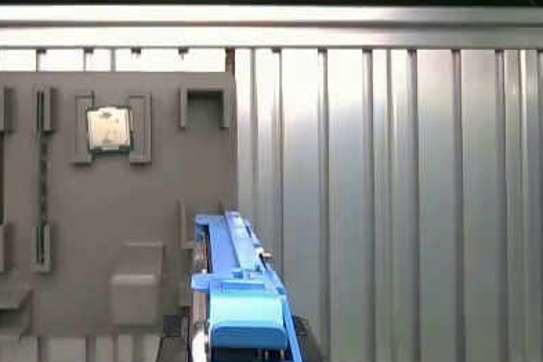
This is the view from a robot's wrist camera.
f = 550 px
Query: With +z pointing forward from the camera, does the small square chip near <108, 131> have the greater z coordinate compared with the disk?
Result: Yes
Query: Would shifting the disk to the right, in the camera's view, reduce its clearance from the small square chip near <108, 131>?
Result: No
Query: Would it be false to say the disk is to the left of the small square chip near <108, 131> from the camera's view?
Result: Yes
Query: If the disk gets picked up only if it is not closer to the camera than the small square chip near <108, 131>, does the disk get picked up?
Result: No
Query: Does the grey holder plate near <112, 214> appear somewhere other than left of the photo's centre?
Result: No
